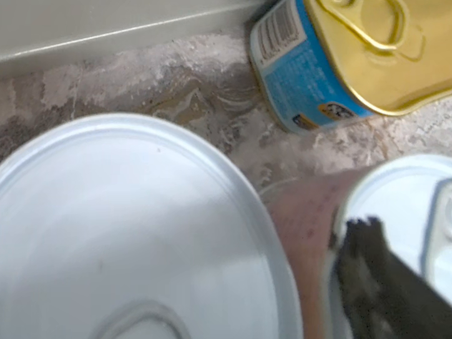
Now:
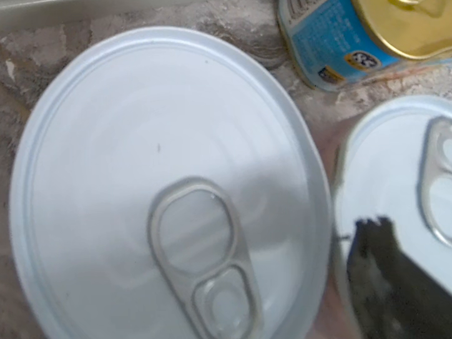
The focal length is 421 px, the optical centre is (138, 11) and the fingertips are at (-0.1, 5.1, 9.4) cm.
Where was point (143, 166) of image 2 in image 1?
[81, 288]
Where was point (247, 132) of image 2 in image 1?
[207, 238]
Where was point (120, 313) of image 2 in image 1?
out of view
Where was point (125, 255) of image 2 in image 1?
out of view
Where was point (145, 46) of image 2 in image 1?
[91, 136]
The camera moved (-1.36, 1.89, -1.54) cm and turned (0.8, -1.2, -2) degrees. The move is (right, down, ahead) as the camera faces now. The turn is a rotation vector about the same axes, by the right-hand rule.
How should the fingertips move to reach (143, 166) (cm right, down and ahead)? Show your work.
Match in image 1: (81, 288)
Lens distortion: small
Without the rotation = (81, 288) rotated by (-0.8, 1.2, 2) degrees = (80, 294)
Disparity in y = 294 - 166 = 128 px
Pixels from centre = 294 - 11 = 283 px
Depth = (focal length * move down - pixels from centre * move ahead) / disparity = (421 * 1.89 - 283 * (-1.54)) / 128 = (795.69 - (-435.82)) / 128 = 1231.51 / 128 = 9.6 cm
Right of the camera ~ 0.1 cm
Down from the camera ~ 3.3 cm
Offset = (right, down, depth) - fingertips = (0.1, 3.3, 9.6) - (-0.1, 5.1, 9.4) = (0.2, -1.8, 0.2) cm
Between the fingers? maybe
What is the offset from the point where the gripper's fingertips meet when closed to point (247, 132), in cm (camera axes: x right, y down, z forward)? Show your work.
Match in image 1: (207, 238)
Lens distortion: small
Without the rotation = (207, 238) rotated by (-0.8, 1.2, 2) degrees = (208, 249)
Disparity in y = 249 - 132 = 117 px
Pixels from centre = 249 - 11 = 238 px
Depth = (focal length * move down - pixels from centre * move ahead) / disparity = (421 * 1.89 - 238 * (-1.54)) / 117 = (795.69 - (-366.52)) / 117 = 1162.21 / 117 = 9.9 cm
Right of the camera ~ 2.6 cm
Down from the camera ~ 2.7 cm
Offset = (right, down, depth) - fingertips = (2.6, 2.7, 9.9) - (-0.1, 5.1, 9.4) = (2.7, -2.4, 0.5) cm
Between the fingers? no
